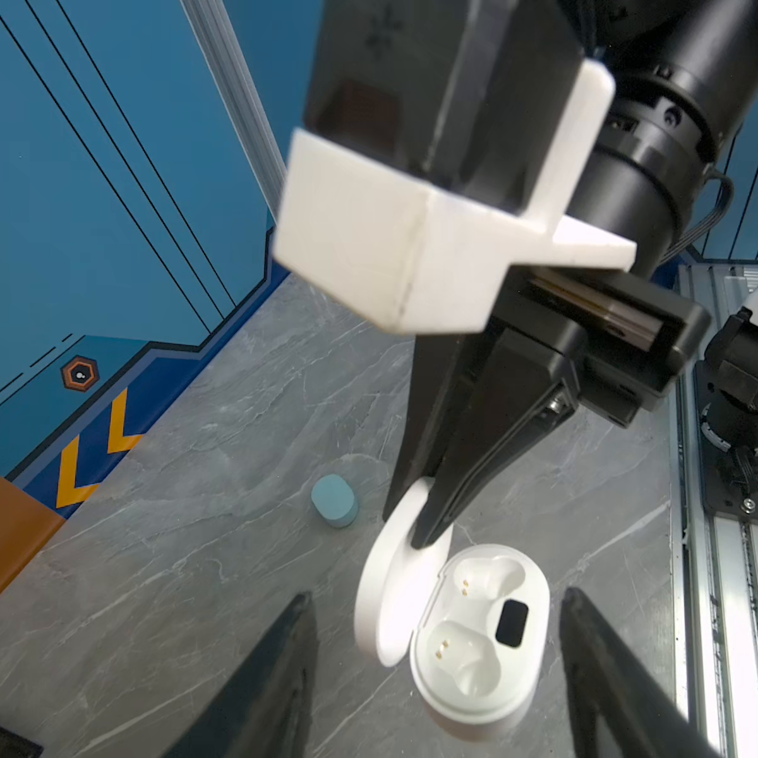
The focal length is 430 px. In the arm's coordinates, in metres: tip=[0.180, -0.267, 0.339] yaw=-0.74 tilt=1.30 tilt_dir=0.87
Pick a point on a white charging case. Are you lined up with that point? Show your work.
White charging case: pixel (481, 645)
Where the gripper would land if lowered straight down: (470, 682)
Error right in the image ≈ 0.004 m
Error up in the image ≈ 0.010 m
Image right, in the arm's axes = (cos(yaw), sin(yaw)) = (cos(-0.74), sin(-0.74)) = (0.738, -0.674)
Image up, in the arm's axes = (-sin(yaw), cos(yaw)) = (0.674, 0.738)
Move = error right * image right + error up * image up = 0.004 * (0.738, -0.674) + 0.010 * (0.674, 0.738) = (0.010, 0.005) m
Target = tip + move = (0.180, -0.267) + (0.010, 0.005) = (0.190, -0.262) m
Length of the move = sqrt(0.010^2 + 0.005^2) = 0.011 m
Lined up (within 0.02 m)? 0.011 < 0.02, so yes
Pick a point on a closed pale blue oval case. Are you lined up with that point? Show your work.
Closed pale blue oval case: pixel (335, 500)
Where the gripper would land if lowered straight down: (470, 682)
Error right in the image ≈ -0.168 m
Error up in the image ≈ 0.224 m
Image right, in the arm's axes = (cos(yaw), sin(yaw)) = (cos(-0.74), sin(-0.74)) = (0.738, -0.674)
Image up, in the arm's axes = (-sin(yaw), cos(yaw)) = (0.674, 0.738)
Move = error right * image right + error up * image up = -0.168 * (0.738, -0.674) + 0.224 * (0.674, 0.738) = (0.027, 0.279) m
Target = tip + move = (0.180, -0.267) + (0.027, 0.279) = (0.207, 0.012) m
Length of the move = sqrt(0.027^2 + 0.279^2) = 0.280 m
Lined up (within 0.02 m)? 0.280 >= 0.02, so no
